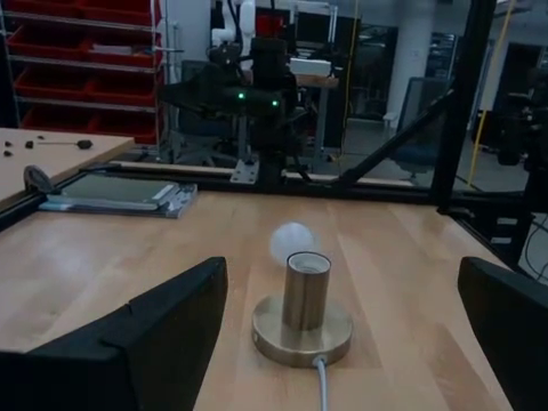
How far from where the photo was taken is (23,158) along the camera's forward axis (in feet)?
2.73

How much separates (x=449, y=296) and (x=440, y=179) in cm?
36.1

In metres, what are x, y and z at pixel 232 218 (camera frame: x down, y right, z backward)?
(0.022, -0.066, -0.611)

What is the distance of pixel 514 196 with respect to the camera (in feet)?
2.46

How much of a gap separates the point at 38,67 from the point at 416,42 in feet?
12.68

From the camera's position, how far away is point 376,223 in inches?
24.61

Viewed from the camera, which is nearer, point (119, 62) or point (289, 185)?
point (289, 185)

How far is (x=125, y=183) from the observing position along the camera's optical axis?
68.6cm

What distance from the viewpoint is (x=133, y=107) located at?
318.6cm

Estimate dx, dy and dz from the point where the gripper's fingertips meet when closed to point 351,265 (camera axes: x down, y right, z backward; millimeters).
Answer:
(59, 82, -373)

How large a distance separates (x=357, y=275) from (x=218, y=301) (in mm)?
382

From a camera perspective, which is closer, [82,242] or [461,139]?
[82,242]

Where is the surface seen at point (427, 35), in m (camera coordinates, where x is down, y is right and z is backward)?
(-2.019, 1.829, -4.229)

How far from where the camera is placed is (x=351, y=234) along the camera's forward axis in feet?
1.88

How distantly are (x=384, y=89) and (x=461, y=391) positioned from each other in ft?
15.02

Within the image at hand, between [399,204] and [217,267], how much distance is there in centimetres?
66.8

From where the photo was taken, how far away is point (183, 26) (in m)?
3.58

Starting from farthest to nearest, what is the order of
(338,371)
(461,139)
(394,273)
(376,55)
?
(376,55) > (461,139) > (394,273) > (338,371)

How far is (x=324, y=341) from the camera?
315 mm

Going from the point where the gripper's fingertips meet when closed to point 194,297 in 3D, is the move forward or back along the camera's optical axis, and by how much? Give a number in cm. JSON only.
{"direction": "back", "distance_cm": 2.4}

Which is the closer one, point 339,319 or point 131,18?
point 339,319

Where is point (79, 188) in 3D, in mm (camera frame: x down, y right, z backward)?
(-27, -323, -649)

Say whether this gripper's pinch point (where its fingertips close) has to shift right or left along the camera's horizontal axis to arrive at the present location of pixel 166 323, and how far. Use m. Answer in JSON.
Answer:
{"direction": "left", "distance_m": 0.041}

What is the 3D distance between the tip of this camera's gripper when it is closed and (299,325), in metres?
0.23

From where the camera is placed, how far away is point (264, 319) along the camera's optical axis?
341 mm

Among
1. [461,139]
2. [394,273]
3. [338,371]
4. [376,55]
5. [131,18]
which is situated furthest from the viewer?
[376,55]

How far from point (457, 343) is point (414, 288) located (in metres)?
0.10
